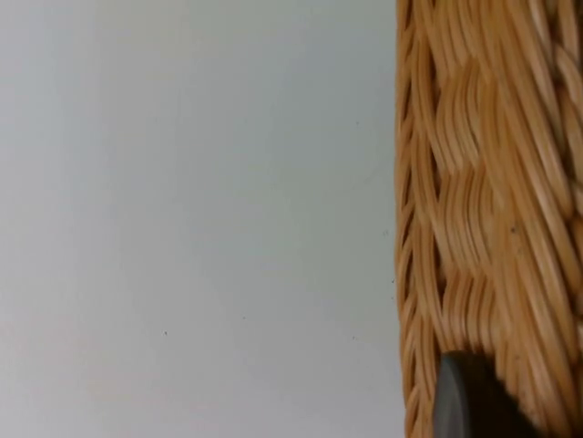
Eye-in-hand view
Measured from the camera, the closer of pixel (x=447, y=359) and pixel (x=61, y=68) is pixel (x=447, y=359).
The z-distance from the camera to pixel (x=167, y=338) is 265 mm.
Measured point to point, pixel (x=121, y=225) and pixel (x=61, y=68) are 79 mm apart.
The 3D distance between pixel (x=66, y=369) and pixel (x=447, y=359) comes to 200 mm.
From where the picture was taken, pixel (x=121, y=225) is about 265 mm away.
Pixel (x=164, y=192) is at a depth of 270 mm.
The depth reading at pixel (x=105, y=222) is 264 mm.
